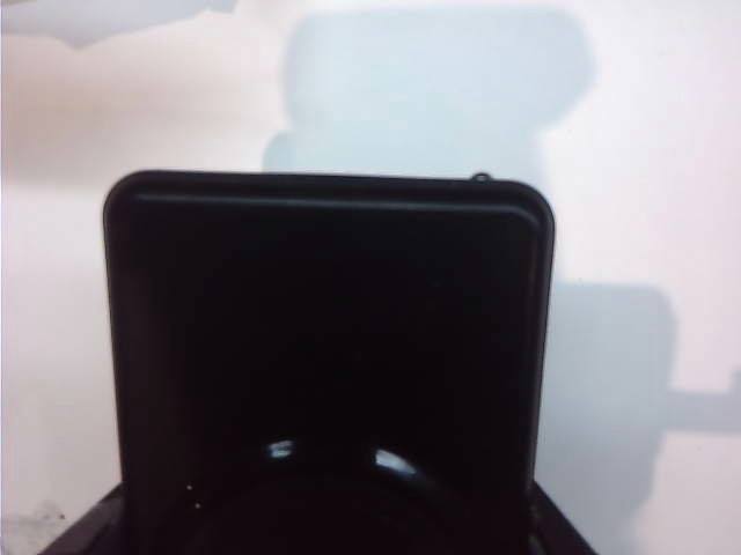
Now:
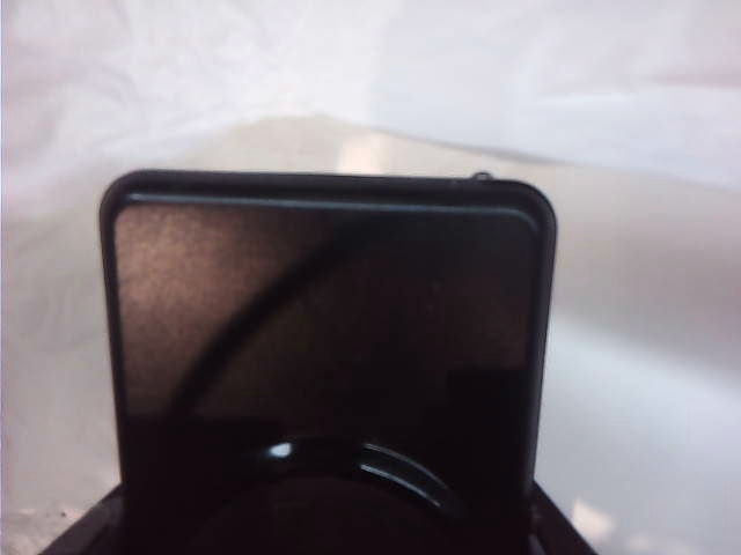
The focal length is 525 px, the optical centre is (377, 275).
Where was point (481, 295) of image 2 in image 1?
moved
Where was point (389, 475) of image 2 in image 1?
moved
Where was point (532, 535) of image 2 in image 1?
on the gripper
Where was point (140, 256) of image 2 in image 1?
moved
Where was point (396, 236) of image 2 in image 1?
moved
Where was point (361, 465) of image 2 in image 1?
moved
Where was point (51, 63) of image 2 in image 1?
out of view
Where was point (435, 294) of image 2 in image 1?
moved
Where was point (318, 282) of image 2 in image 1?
moved
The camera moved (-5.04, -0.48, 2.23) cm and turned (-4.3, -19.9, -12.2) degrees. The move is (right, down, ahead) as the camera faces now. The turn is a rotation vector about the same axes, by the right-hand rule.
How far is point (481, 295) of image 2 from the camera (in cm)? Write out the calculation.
Match in image 1: it moved, so can't triangulate
Estimated depth ≈ 7.9 cm
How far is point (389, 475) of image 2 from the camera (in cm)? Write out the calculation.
Match in image 1: it moved, so can't triangulate
Estimated depth ≈ 8.1 cm
